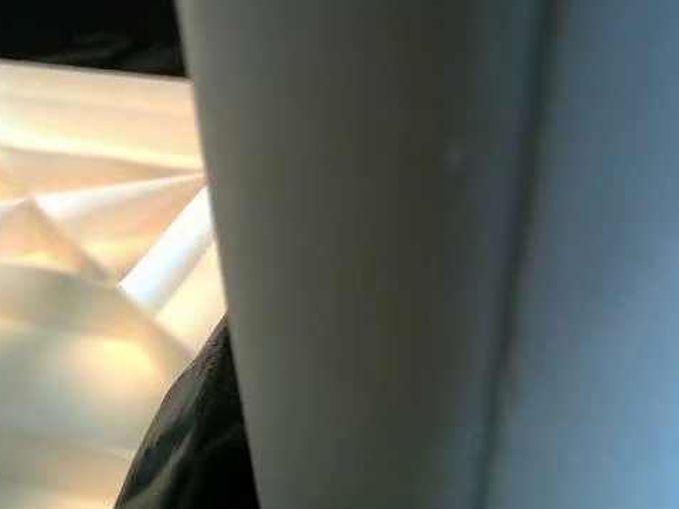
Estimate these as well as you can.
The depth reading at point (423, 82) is 4 cm.
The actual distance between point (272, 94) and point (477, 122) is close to 2 cm.
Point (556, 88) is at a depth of 4 cm.
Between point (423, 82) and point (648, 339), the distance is 3 cm.
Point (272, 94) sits 5 cm from the camera.
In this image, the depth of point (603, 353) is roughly 5 cm.
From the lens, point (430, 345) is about 5 cm away.
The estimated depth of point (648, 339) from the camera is 5 cm.
